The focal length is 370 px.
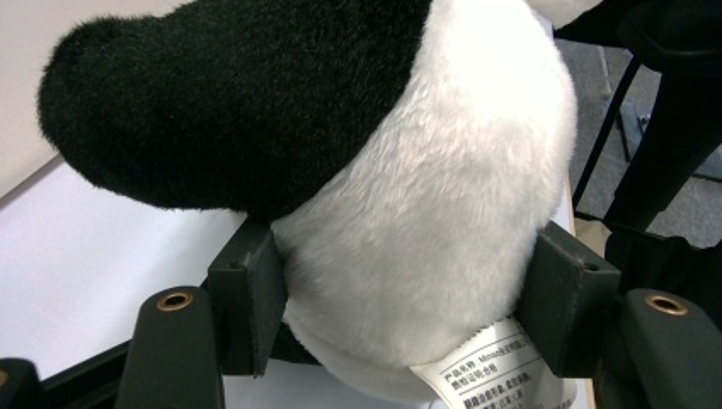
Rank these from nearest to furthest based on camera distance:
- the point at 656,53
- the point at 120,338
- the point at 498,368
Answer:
1. the point at 498,368
2. the point at 120,338
3. the point at 656,53

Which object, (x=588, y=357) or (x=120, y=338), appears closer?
(x=588, y=357)

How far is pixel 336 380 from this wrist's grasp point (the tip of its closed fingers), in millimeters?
99

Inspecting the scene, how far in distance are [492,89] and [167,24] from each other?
2.53 inches

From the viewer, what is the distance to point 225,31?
6.8cm

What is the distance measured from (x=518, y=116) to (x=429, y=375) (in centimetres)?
6.1

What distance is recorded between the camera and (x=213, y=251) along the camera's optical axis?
210 millimetres

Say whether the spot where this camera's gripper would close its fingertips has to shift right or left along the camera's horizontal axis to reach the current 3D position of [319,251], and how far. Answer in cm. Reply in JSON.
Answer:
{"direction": "left", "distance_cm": 1.9}

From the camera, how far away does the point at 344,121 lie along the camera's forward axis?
0.082 meters

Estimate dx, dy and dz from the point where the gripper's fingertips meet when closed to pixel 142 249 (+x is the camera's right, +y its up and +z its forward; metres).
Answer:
(-0.134, -0.018, 0.096)

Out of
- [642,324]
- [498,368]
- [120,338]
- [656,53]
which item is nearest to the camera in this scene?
[642,324]

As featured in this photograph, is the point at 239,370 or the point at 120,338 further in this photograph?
the point at 120,338

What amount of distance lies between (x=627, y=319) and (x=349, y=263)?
5.3 centimetres

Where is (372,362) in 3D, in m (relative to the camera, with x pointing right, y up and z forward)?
(0.003, -0.039, 0.092)

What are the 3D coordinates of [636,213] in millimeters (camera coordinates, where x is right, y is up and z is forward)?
(367, -12, 489)

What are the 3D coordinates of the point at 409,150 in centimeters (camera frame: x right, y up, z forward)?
(0.9, 1.1, 7.2)

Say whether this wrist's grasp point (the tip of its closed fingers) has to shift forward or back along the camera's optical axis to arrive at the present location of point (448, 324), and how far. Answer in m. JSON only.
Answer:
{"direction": "back", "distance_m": 0.028}

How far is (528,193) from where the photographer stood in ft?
0.261

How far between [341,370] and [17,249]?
0.716ft

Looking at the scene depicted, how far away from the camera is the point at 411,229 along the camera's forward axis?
0.251ft

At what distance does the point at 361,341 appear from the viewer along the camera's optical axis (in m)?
0.090

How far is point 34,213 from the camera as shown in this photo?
221 millimetres

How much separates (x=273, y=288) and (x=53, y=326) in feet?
0.566

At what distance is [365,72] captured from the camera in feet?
0.282

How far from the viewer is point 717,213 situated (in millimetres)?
1086

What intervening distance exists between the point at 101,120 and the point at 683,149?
1.726 feet

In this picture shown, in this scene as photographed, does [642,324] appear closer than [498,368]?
Yes
